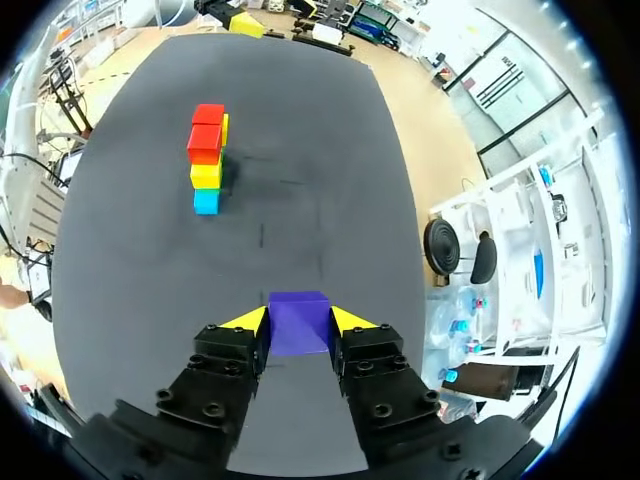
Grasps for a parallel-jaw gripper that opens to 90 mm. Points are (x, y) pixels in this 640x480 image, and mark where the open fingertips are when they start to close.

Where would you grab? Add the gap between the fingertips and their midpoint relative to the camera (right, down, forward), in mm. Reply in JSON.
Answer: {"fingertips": [[184, 151], [232, 152]], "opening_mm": 54, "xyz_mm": [-104, -87, 195]}

